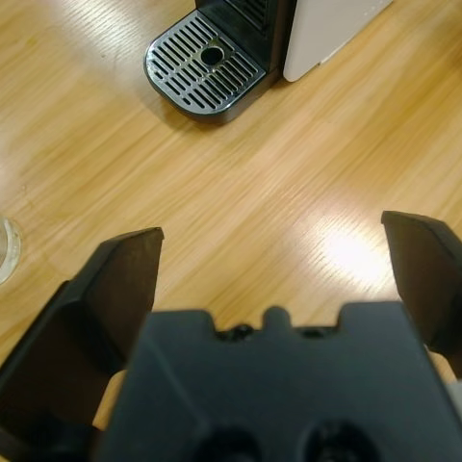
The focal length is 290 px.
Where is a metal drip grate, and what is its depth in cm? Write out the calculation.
Position in the image: (196, 66)
Edges: (164, 33), (233, 103)
Apparent span = sqrt((233 - 164)^2 + (103 - 33)^2) = 98 px
Real span: about 8.1 cm
Distance = focal length * real span / apparent span = 290 * 8.1 / 98 = 24.0 cm
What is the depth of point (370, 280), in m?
0.24
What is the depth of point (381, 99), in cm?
27.4
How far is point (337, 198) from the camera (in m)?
0.25
